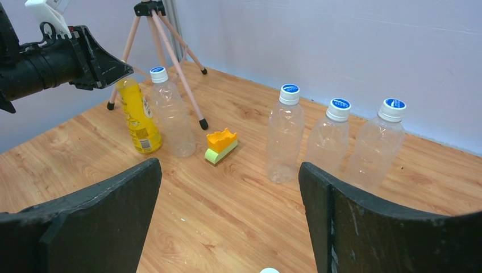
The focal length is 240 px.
Operator: Is the orange-and-green block at 221,139 positioned to the left or right of the gripper in this frame?
1: left 2: right
Robot: 1
Operator: how far in front of the tool tip is the bottle at 286,116, along the approach
1: 11cm 2: 34cm 3: 20cm 4: 58cm
Robot: 3
Operator: Do I correct left or right to get aligned with the bottle at 286,116?
1: right 2: left
Robot: 1
